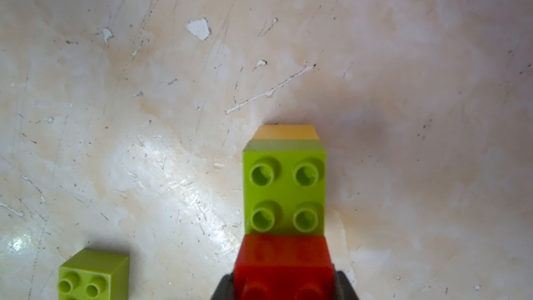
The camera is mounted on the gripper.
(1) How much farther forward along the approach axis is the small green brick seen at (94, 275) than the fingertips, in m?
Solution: about 0.043 metres
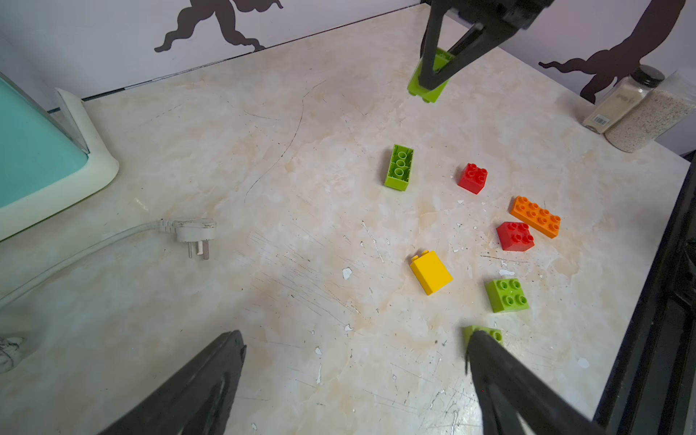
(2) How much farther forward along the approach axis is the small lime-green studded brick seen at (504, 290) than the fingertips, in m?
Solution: about 0.145 metres
